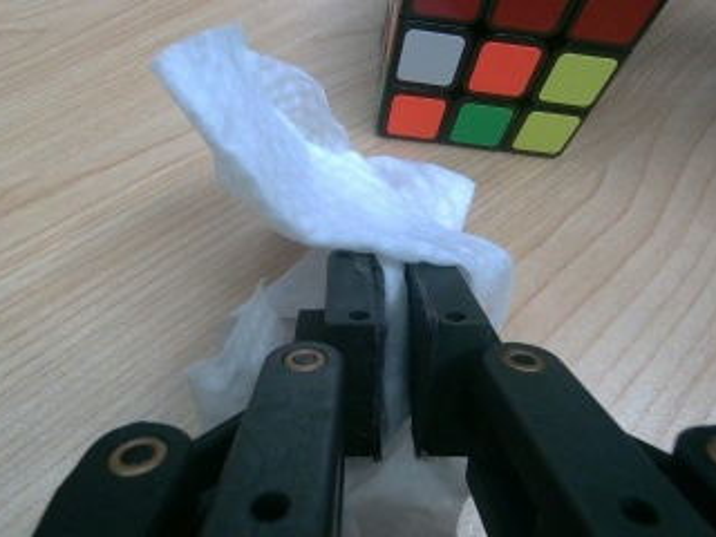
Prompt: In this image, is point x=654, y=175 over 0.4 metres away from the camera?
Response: no

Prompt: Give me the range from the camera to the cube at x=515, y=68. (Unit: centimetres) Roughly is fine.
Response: 12

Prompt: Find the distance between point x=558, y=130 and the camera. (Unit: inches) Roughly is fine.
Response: 5

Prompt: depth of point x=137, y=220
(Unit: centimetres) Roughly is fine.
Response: 12

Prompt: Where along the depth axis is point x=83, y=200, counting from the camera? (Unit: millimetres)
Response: 122

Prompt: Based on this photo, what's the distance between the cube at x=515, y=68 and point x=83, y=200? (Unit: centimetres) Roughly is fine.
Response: 11

